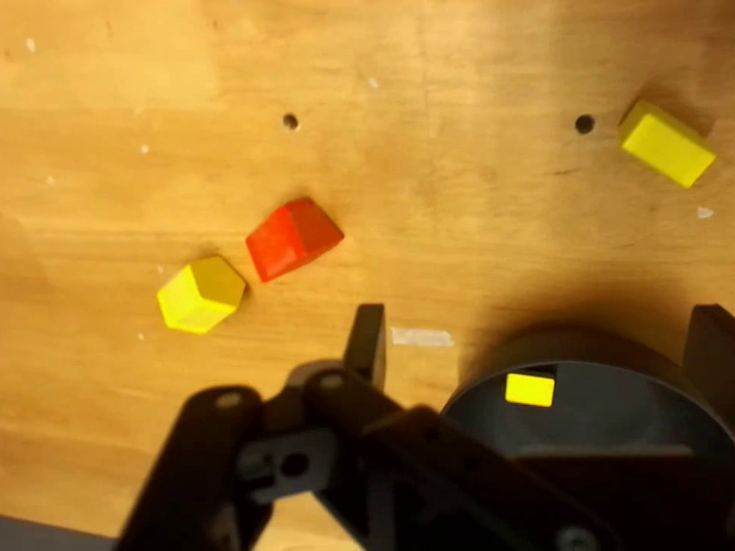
which way must the yellow block at (200, 295) travel sideways to end up centred in the photo?
=> right
Which 3D move takes the red block at (292, 239) to the yellow block at (200, 295), stated as camera left/right, up/down and forward/back distances? Report lengths in cm.
=> left 7 cm, down 3 cm, forward 3 cm
Looking at the gripper camera image, is the red block at (292, 239) narrower than 7 cm? Return a boolean.
=> true
Is a gripper opening of 12 cm too small to fit around the yellow block at (200, 295)? Return a boolean.
=> false
